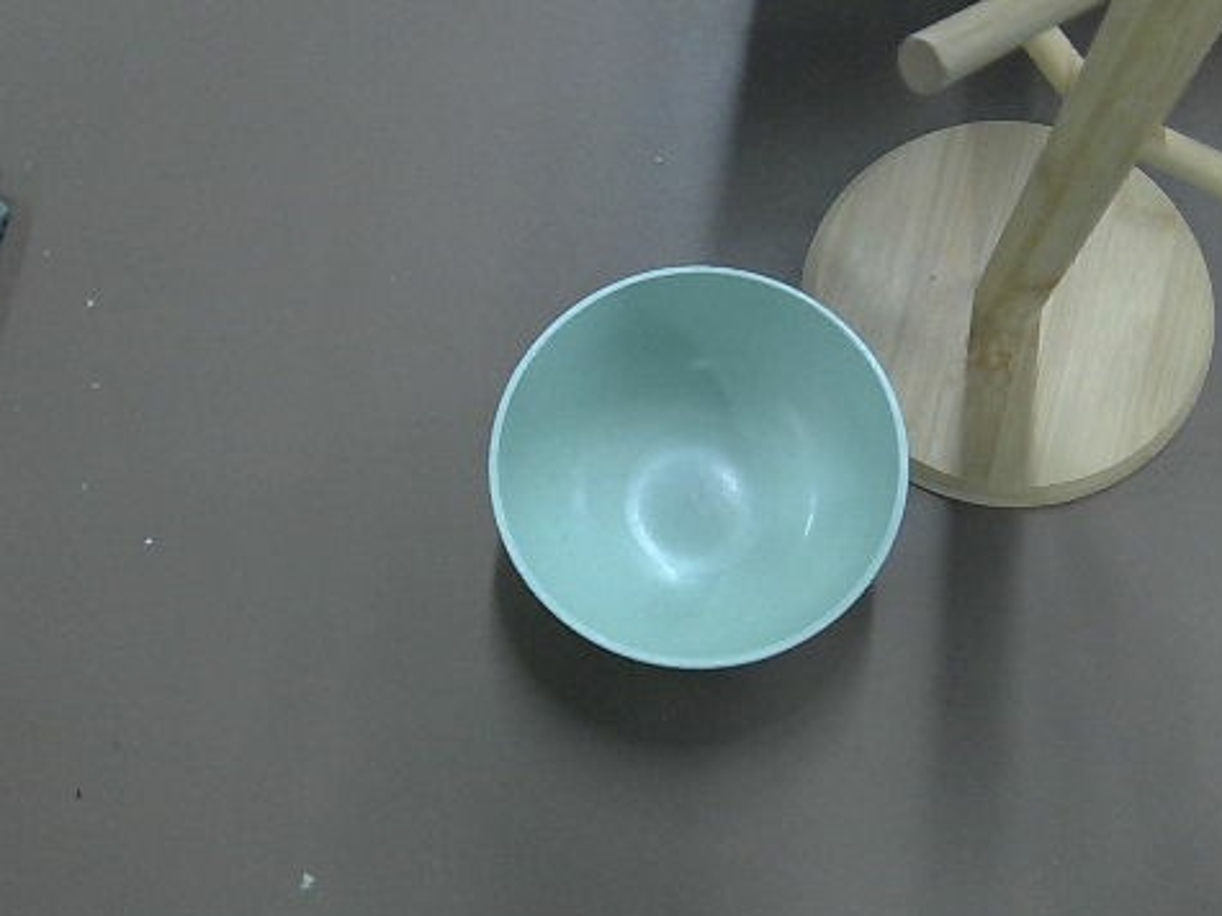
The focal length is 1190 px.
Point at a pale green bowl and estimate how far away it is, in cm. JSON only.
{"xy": [701, 456], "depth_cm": 43.2}
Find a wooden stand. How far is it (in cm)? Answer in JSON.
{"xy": [1045, 338], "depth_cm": 43.6}
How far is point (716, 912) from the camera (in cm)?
40.1
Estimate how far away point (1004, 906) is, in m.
0.396
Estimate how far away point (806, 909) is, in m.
0.399
